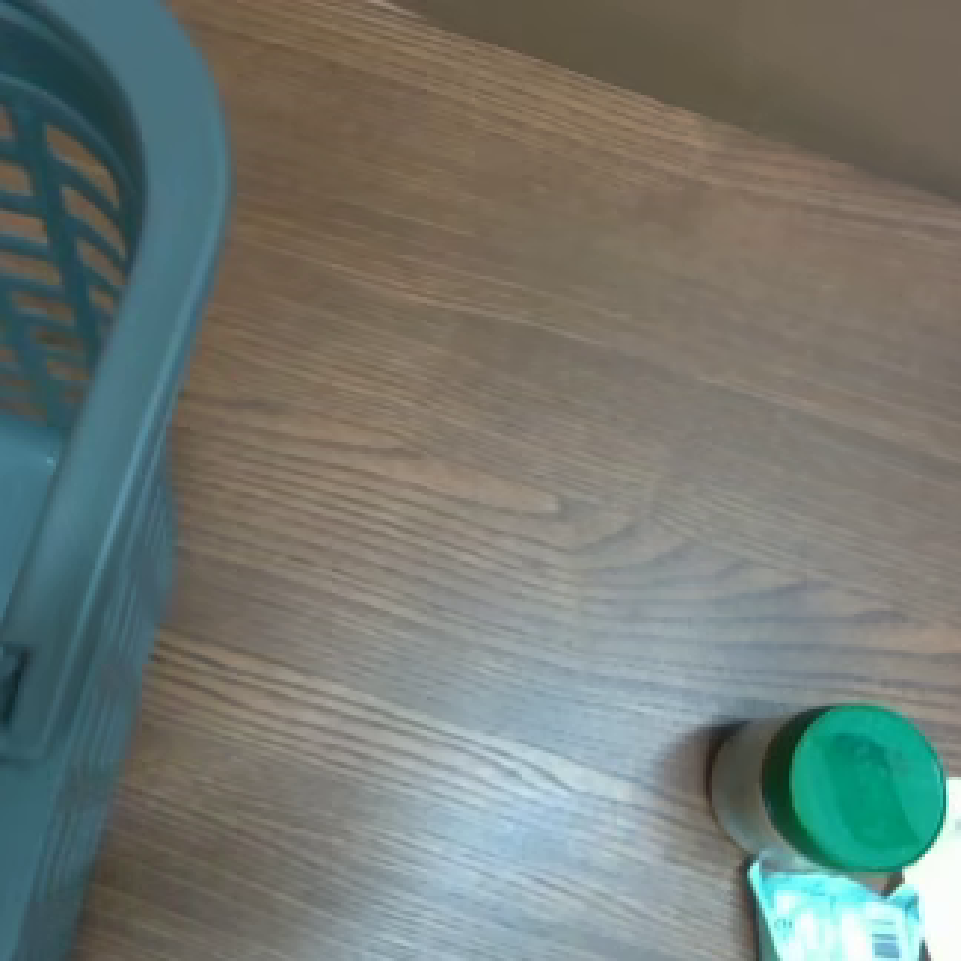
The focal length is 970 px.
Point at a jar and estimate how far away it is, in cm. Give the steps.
Pixel: (826, 775)
Edge pixels: (710, 788), (944, 788)
Apparent span = 944 - 710 = 234 px
Actual span: about 9.8 cm
Distance = focal length * actual span / apparent span = 970 * 9.8 / 234 = 40.6 cm
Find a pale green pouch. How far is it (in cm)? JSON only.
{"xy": [837, 932], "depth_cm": 42.0}
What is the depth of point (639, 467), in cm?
49.4
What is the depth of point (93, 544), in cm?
17.4
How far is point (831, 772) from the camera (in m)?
0.38
